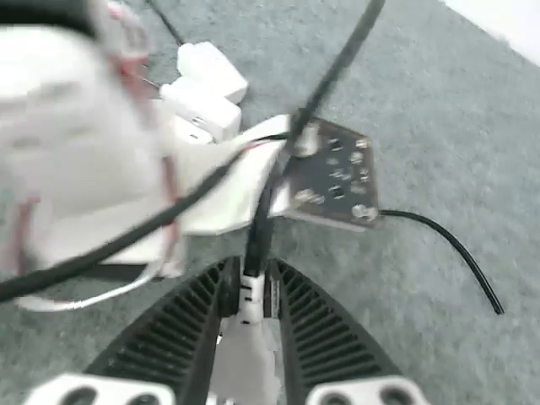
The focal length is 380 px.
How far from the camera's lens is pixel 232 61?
0.311 meters

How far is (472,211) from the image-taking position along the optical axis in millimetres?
288

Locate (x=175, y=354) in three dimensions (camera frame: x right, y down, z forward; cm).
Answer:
(-2.0, 3.5, 8.6)

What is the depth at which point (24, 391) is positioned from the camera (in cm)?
19.7

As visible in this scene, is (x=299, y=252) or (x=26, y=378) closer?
(x=26, y=378)

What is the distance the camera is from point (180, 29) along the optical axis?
318 mm

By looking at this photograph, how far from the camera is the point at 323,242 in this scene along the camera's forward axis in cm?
25.9

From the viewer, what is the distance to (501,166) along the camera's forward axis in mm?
310

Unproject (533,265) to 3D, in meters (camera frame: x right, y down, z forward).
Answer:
(0.194, 0.048, 0.278)

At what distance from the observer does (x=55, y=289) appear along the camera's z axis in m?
0.219

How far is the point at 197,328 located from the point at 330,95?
0.255m

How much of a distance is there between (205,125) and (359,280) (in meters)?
0.147

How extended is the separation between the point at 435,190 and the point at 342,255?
0.095 m

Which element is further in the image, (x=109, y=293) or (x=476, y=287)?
(x=476, y=287)

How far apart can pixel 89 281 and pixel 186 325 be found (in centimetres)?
15.4

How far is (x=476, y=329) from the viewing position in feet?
0.822

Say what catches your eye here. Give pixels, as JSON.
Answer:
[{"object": "white two-prong plug", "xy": [246, 306]}]

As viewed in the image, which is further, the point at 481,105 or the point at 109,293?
the point at 481,105
